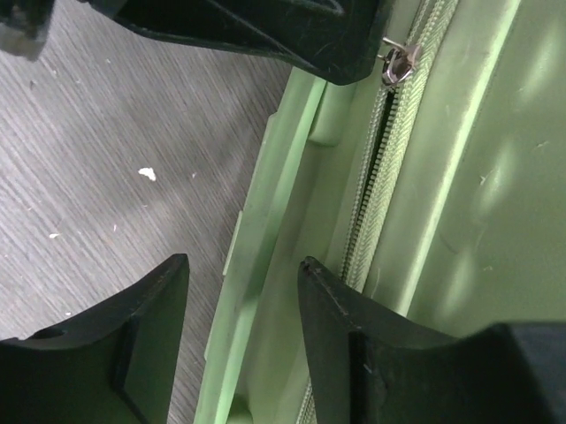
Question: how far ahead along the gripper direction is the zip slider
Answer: 3.1 centimetres

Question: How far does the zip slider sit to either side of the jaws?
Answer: right 5.1 centimetres

